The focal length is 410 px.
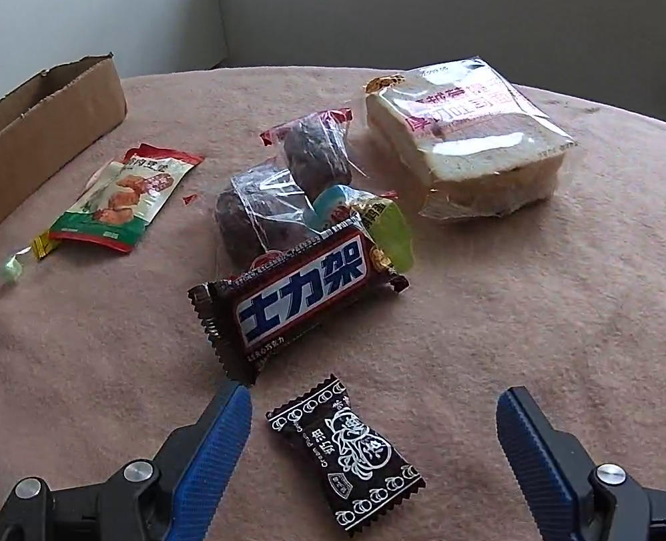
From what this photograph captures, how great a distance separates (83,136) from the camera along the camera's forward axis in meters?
0.301

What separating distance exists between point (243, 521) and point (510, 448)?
8.5 cm

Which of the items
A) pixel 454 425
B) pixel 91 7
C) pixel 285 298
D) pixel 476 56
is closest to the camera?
pixel 454 425

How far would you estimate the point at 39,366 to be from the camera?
0.516 ft

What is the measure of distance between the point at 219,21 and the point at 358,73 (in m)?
0.629

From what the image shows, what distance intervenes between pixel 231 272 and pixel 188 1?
29.53 inches

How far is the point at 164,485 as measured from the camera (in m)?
0.069

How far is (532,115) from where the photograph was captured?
0.625 feet

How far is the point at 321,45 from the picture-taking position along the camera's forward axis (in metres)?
0.755

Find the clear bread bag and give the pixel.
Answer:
[468, 129]

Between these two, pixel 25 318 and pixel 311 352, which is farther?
pixel 25 318

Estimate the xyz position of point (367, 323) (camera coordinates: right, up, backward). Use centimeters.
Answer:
(1.3, -2.0, -15.9)

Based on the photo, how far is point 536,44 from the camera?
23.89 inches

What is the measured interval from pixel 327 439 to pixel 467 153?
0.144 meters

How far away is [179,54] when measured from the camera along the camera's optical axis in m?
0.690

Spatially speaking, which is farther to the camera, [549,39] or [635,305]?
[549,39]

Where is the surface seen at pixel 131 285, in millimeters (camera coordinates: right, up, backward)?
(-101, -7, -187)

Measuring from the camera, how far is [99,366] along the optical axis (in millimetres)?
156
